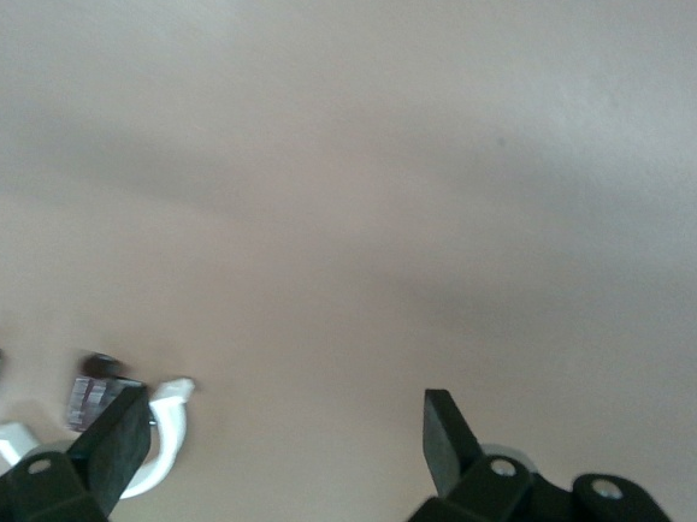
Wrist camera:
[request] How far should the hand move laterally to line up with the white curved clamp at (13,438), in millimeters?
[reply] left 258 mm
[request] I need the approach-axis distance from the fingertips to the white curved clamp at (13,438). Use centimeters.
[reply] 23.5 cm
